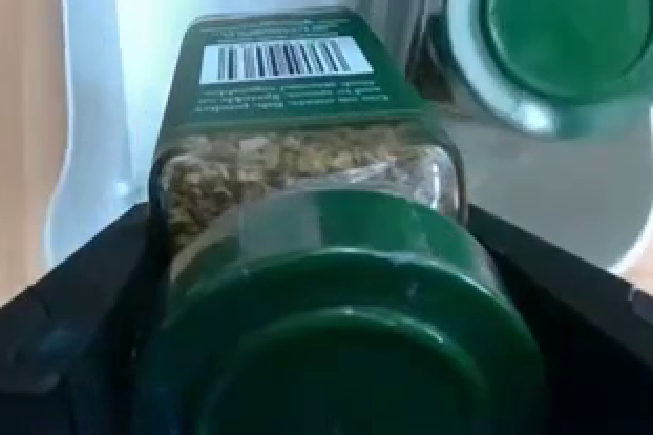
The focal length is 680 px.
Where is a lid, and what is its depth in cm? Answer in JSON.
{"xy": [343, 362], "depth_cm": 6.8}
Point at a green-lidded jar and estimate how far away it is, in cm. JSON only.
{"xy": [528, 9], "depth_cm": 11.9}
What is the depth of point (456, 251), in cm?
7.1
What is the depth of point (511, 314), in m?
0.068
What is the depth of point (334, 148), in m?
0.089
